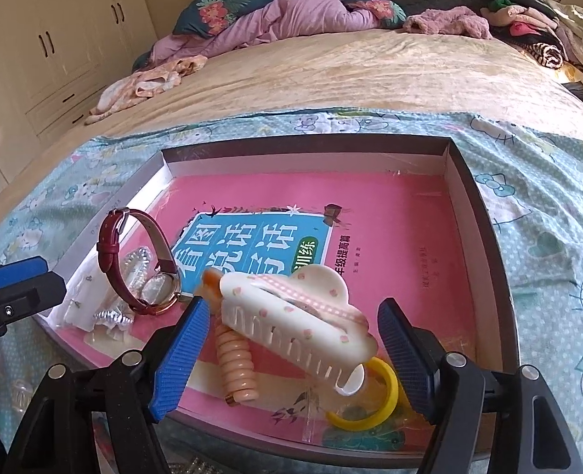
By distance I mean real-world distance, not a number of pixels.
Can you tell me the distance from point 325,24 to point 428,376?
1422 millimetres

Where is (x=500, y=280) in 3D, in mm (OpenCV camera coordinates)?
(101, 22, 108)

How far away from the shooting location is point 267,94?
46.5 cm

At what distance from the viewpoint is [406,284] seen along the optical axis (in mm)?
155

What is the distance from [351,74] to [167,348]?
1.813 ft

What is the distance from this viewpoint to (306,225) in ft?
0.67

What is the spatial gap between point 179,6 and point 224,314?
9.354 ft

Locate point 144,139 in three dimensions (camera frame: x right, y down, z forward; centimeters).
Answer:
(-26.6, -17.4, 43.7)

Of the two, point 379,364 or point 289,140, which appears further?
point 289,140

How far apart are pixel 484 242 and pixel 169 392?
16.4 cm

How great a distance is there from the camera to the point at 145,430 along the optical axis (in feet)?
0.15

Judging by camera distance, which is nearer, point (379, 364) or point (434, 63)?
point (379, 364)

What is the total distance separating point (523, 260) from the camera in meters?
0.14

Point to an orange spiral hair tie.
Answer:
[234,361]

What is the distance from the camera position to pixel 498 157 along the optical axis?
0.701 feet

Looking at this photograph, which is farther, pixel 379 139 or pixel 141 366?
pixel 379 139

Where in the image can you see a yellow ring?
(370,402)

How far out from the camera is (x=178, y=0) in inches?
67.45

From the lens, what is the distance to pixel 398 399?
107 mm
